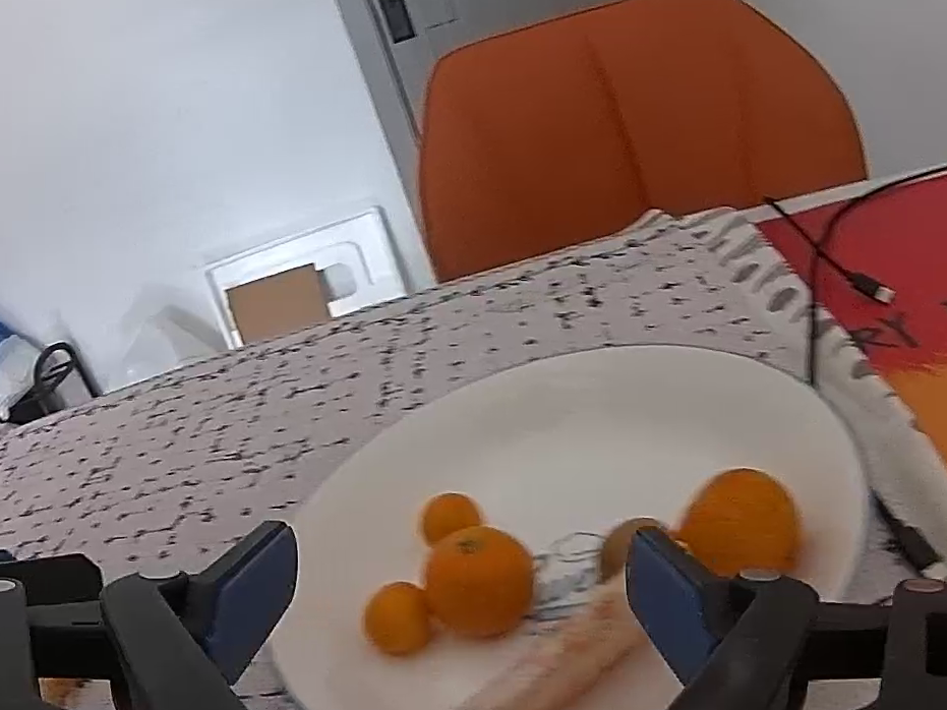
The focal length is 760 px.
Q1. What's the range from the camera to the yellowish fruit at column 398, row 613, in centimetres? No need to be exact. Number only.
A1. 25

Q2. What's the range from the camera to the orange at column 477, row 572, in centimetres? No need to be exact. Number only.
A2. 24

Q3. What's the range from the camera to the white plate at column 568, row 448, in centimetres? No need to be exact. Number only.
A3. 31

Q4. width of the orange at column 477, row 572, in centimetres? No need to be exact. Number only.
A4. 4

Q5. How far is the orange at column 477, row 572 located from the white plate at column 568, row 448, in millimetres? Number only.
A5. 91

